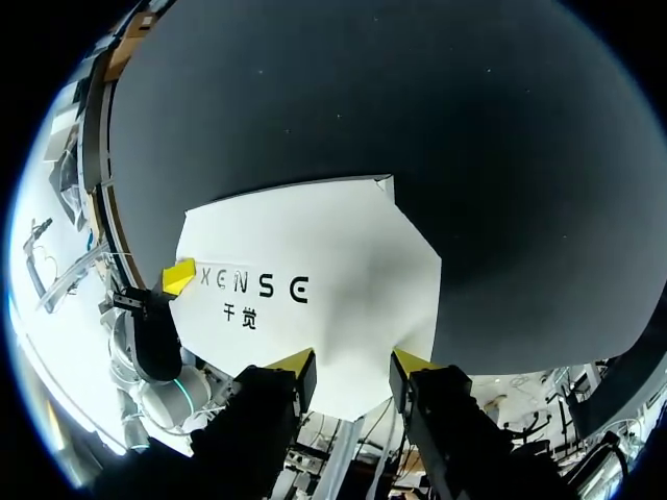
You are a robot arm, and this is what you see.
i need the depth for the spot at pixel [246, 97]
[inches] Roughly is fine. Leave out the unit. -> 5
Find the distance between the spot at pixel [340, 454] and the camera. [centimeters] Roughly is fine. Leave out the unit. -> 63
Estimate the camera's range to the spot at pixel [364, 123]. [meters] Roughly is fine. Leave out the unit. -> 0.13
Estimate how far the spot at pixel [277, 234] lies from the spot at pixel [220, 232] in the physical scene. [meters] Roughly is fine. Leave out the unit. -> 0.07
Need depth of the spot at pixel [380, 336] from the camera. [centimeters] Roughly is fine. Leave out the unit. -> 12
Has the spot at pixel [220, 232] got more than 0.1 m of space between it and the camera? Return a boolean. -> True
